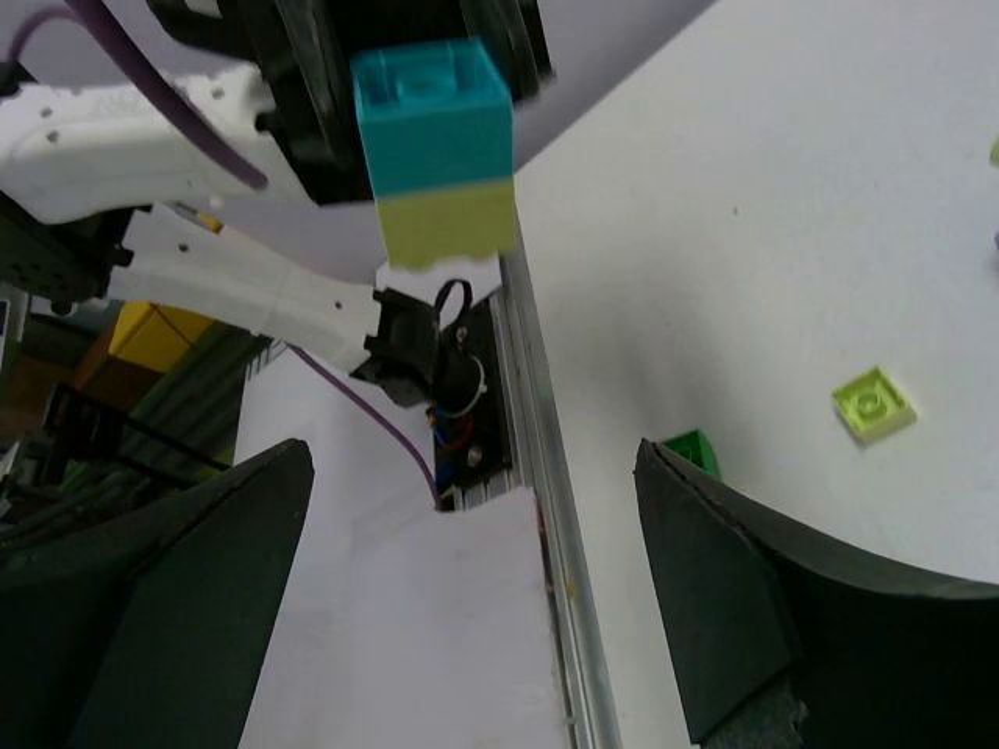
Based on the image, should the gripper go left or right to approach the green lego at [871, 406]? right
Would a straight-line move of 90 mm from the gripper's fingertips be too short to reach the pale yellow-green lego at [465, 222]? no
Which direction on screen, down or up, brings the green lego at [871, 406] to the pale yellow-green lego at [465, 222]? up
Relative to where the pale yellow-green lego at [465, 222] is, is the green lego at [871, 406] closer to the lens or farther from it? farther
